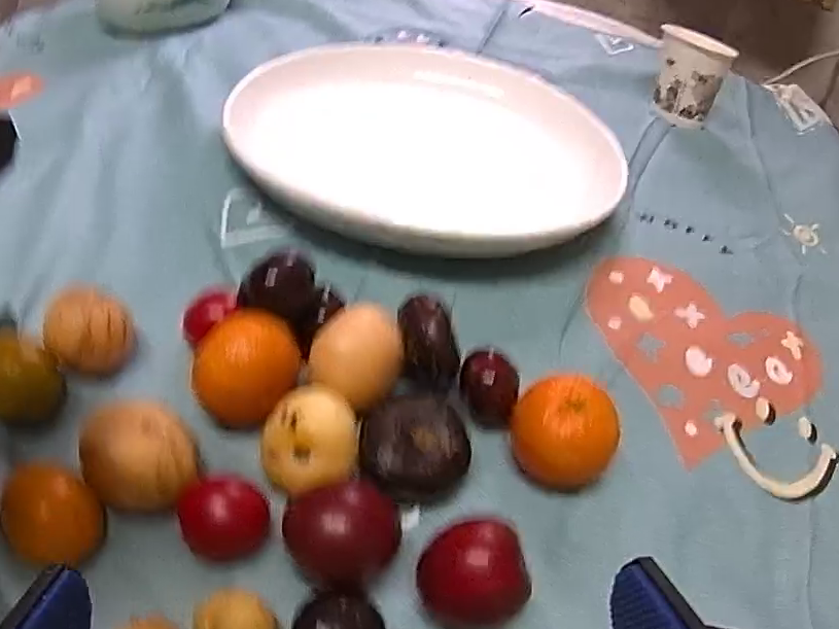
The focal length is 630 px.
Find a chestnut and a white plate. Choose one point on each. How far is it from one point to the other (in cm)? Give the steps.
Chestnut: pixel (414, 441), depth ≈ 23.9 cm
White plate: pixel (414, 148), depth ≈ 39.4 cm
Difference in the image plane ≈ 17.8 cm
Depth difference = 39.4 - 23.9 = 15.5 cm
Straight-line distance = sqrt(difference in the image plane^2 + depth difference^2) = sqrt(17.8^2 + 15.5^2) = 23.6 cm
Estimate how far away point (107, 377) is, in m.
0.27
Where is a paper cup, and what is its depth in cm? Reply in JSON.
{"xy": [695, 69], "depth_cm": 43.0}
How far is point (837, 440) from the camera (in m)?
0.27
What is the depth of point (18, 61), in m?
0.46
